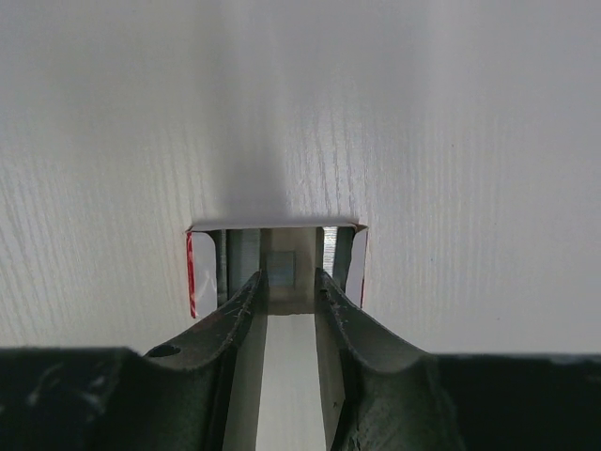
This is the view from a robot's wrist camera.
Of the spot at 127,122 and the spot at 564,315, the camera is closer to the spot at 127,122.
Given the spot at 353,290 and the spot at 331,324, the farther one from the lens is the spot at 353,290.
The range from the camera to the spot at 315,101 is 14.3 cm.
